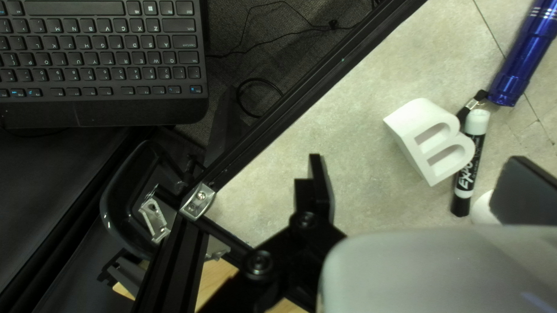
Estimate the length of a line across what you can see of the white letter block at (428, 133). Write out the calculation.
True size ~ 7.5 cm
Edges: (408, 102), (455, 172)
Apparent size = sqrt((455 - 408)**2 + (172 - 102)**2) = 84 px
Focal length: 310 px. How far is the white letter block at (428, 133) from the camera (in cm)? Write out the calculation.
Distance from the camera = focal length * true size / apparent size = 310 * 7.5 / 84 = 27.7 cm
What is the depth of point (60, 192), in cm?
67.6
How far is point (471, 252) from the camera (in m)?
0.074
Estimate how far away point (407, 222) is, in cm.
35.4
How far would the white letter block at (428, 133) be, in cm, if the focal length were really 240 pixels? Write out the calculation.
Distance from the camera = focal length * true size / apparent size = 240 * 7.5 / 84 = 21.4 cm
